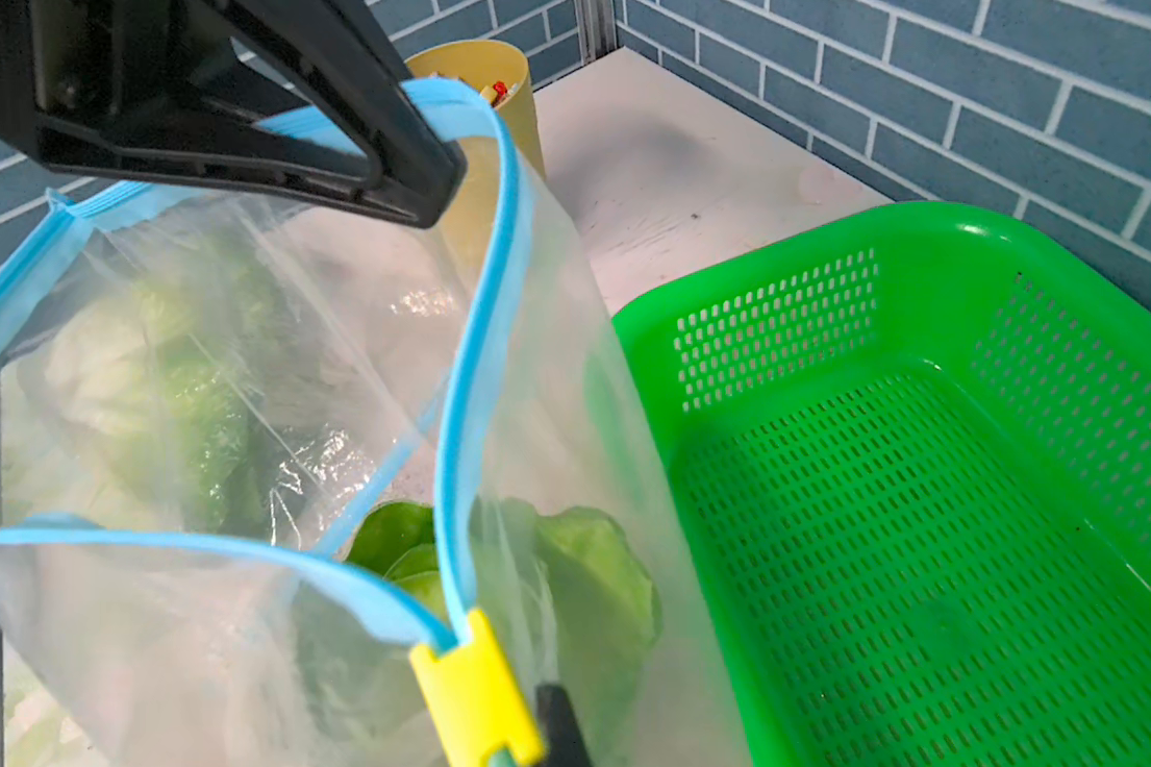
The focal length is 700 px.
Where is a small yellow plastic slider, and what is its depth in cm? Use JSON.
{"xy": [468, 679], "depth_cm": 8.1}
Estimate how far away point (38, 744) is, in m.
0.41
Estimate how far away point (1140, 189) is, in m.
0.42
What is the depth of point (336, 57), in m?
0.11
